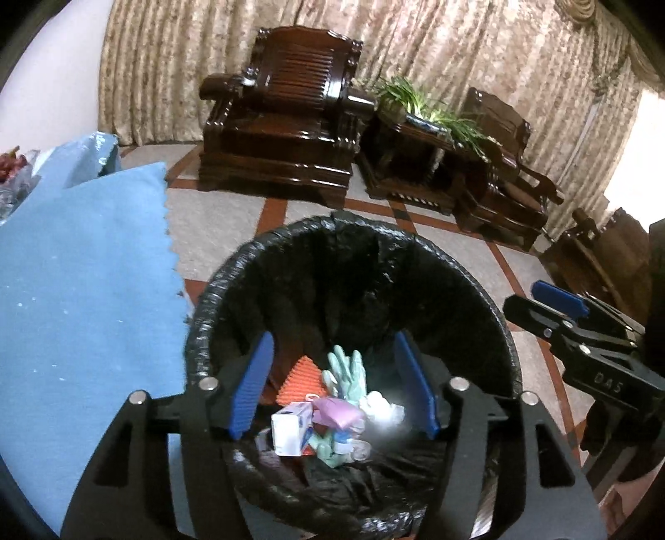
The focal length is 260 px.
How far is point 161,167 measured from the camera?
1.165 ft

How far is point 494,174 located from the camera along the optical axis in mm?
1305

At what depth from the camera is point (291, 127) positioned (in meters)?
1.163

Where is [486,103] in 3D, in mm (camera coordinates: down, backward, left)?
(-1363, -1449, -1219)

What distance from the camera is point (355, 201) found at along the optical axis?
1.443 m

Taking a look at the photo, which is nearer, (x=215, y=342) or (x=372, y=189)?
(x=215, y=342)

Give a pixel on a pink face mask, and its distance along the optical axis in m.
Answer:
(338, 415), 0.330 m

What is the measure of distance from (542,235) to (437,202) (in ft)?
5.283

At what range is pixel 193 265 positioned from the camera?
872 mm

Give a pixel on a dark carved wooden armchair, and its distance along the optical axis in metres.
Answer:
[287, 112], 1.417 metres

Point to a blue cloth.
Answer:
(75, 282)

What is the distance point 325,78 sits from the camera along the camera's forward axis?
1319 millimetres

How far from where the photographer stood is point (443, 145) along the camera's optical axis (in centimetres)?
129.6

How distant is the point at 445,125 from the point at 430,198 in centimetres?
51.1

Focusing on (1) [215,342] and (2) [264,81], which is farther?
(2) [264,81]

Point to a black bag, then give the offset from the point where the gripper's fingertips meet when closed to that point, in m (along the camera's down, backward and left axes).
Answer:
[348,258], offset (-0.054, -0.193, -0.018)

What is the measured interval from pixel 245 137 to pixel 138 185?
879 mm

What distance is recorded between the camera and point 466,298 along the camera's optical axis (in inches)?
11.95

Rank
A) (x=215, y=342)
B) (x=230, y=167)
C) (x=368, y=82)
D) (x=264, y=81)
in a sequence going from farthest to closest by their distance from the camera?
(x=368, y=82) > (x=264, y=81) > (x=230, y=167) > (x=215, y=342)

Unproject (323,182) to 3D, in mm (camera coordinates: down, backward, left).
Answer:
(-455, -1228, 58)

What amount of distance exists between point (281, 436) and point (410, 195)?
1.575 metres
